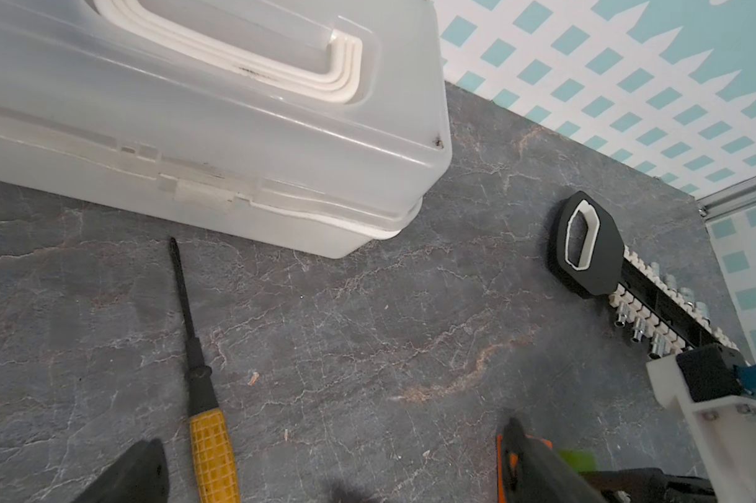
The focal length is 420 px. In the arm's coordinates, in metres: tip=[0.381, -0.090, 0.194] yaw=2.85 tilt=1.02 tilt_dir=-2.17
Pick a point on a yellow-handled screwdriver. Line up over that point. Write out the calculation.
Yellow-handled screwdriver: at (213, 471)
Where the gripper would land: (198, 467)
Gap right in the picture ~ 0.008 m
Gap up in the picture ~ -0.002 m
Picture right, in the arm's axes = (cos(yaw), sin(yaw)) = (cos(2.85), sin(2.85)) = (-0.958, 0.287)
Picture up, in the arm's axes = (-sin(yaw), cos(yaw)) = (-0.287, -0.958)
Move = gap right * picture right + gap up * picture up = 0.008 * (-0.958, 0.287) + (-0.002) * (-0.287, -0.958) = (-0.007, 0.004) m
New position = tip + move = (0.381, -0.090) + (-0.007, 0.004) = (0.374, -0.086) m
Length of the move = sqrt((-0.007)**2 + 0.004**2) = 0.008 m
Already lined up (within 0.02 m)? 0.008 < 0.02, so yes
